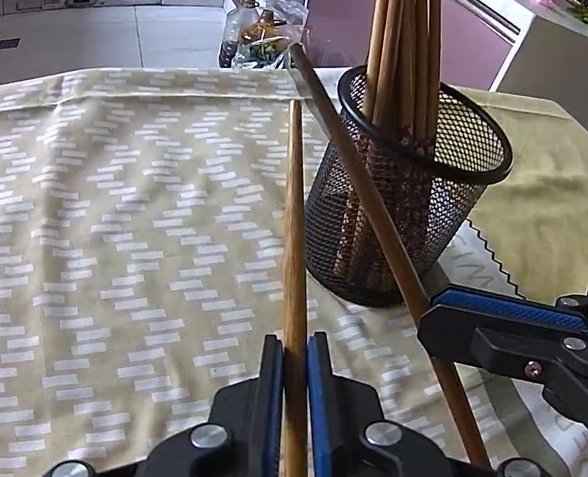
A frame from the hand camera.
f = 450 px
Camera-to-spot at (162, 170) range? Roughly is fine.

0.27 metres

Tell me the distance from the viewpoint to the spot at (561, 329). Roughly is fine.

0.12 metres

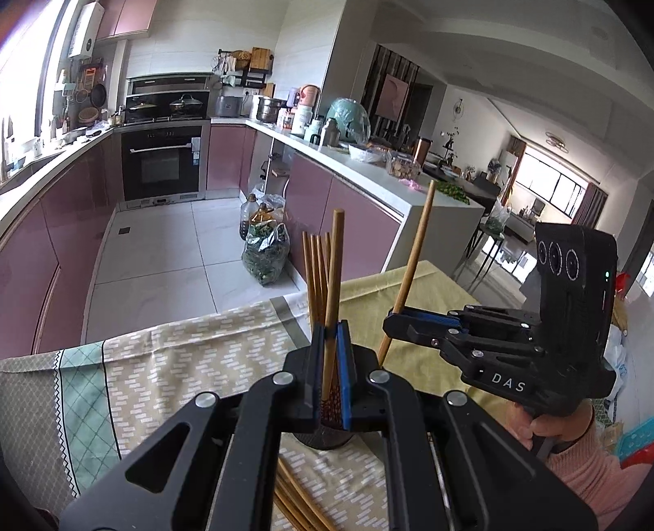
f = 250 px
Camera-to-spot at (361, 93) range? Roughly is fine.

2.86 metres

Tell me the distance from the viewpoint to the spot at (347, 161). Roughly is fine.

1.01 metres

